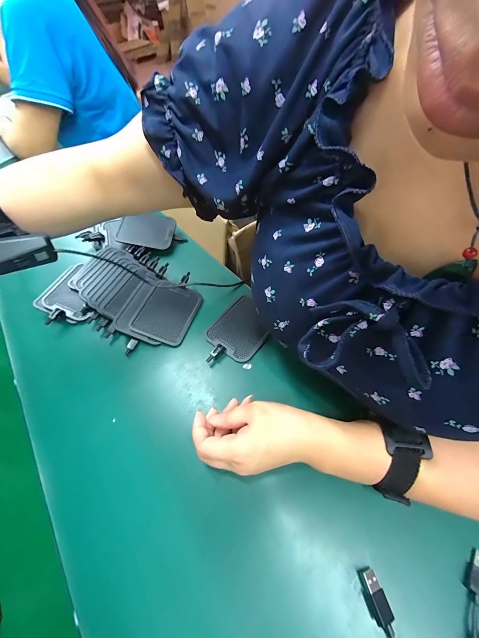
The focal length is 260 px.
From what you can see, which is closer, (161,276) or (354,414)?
(354,414)

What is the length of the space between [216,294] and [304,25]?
0.310 m

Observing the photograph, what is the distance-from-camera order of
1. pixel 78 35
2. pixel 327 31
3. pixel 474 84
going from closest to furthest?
pixel 474 84 < pixel 327 31 < pixel 78 35

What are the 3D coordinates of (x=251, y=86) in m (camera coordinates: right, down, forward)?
(0.008, -0.154, 0.173)

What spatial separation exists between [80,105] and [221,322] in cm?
68.8

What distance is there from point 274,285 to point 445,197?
4.83 inches

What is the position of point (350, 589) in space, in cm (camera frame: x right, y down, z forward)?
(9.4, 22.9, 22.0)

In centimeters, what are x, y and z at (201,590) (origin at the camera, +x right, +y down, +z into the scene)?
(-3.9, 28.0, 26.8)

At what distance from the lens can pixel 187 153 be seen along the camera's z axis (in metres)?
0.218

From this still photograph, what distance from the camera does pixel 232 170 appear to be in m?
0.218

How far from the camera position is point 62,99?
23.70 inches

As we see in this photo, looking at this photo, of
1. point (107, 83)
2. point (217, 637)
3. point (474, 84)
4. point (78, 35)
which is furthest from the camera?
point (107, 83)

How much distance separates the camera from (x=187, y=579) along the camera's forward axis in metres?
0.278

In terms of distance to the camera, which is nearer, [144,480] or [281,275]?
[281,275]

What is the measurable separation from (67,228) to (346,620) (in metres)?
0.461

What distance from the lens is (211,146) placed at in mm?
216

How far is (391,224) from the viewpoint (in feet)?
0.536

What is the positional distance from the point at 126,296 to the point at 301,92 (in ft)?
1.098

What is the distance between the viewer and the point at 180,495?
0.357 metres

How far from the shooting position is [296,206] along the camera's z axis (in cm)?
19.8

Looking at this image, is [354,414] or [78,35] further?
[78,35]

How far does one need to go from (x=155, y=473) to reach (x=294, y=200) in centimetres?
40.5

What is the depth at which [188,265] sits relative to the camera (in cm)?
47.3
